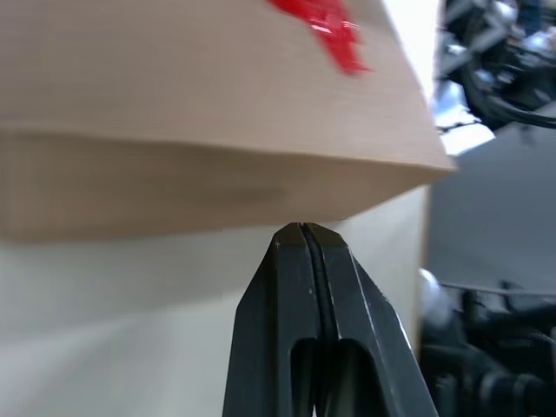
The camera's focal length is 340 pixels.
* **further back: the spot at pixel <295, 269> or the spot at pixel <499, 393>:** The spot at pixel <499, 393>
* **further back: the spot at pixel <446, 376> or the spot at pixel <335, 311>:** The spot at pixel <446, 376>
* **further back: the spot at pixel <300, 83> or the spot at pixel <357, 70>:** The spot at pixel <357, 70>
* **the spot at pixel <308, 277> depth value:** 6.7 cm
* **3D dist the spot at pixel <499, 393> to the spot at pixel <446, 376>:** 4.2 cm
